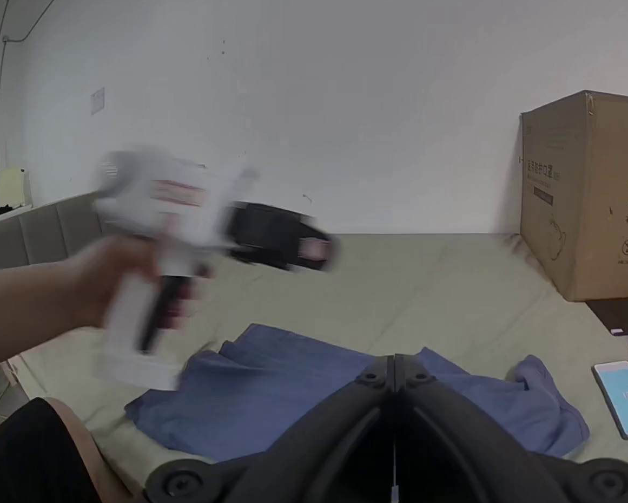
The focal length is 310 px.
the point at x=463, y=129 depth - 1043 millimetres
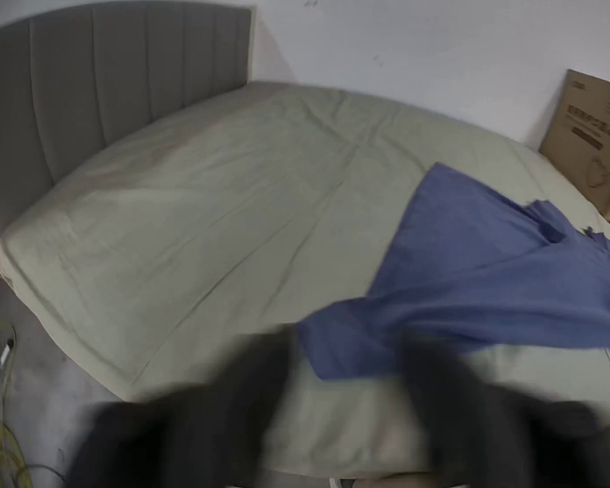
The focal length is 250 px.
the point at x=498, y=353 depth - 181 millimetres
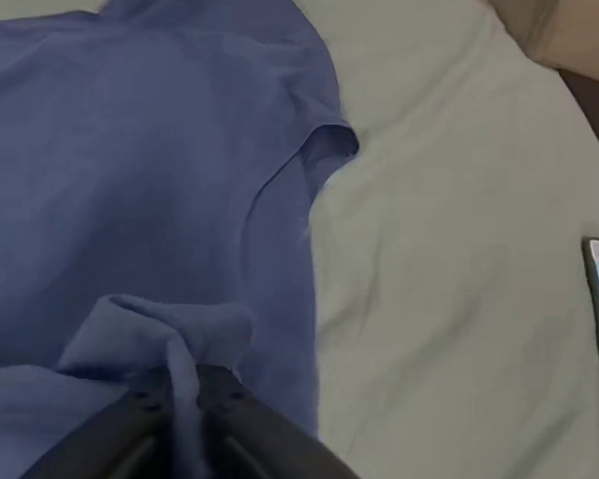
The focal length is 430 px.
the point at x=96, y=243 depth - 247 millimetres
